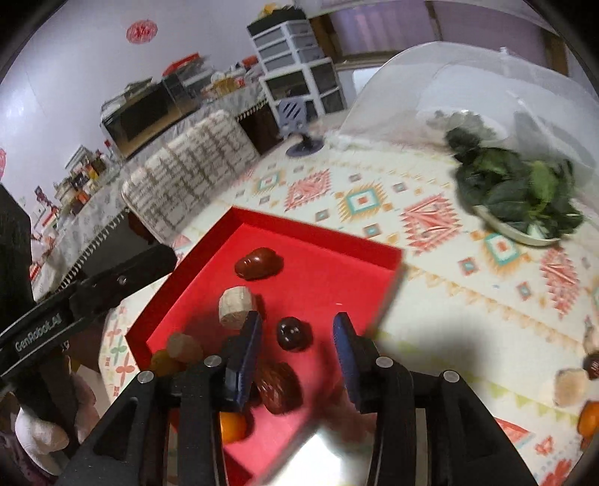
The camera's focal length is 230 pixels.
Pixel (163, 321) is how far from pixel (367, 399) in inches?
11.1

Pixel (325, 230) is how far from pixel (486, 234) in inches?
7.2

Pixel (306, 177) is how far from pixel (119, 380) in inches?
16.9

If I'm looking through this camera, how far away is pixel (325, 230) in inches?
8.6

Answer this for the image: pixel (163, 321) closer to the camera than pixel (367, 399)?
No.

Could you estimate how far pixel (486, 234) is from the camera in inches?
7.4

